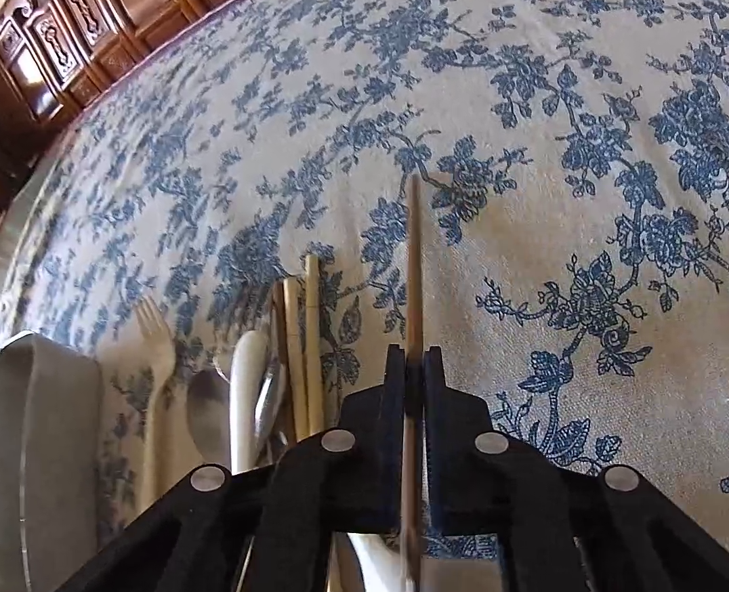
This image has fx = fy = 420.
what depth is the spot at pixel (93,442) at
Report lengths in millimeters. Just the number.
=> 216
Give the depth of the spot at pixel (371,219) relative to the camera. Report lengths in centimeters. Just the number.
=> 18.6
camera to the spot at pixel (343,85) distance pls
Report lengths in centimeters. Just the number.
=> 24.3
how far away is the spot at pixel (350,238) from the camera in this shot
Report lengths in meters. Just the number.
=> 0.188
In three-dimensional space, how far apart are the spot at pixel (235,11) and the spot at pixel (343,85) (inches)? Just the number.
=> 14.2
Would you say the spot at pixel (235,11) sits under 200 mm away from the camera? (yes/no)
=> no
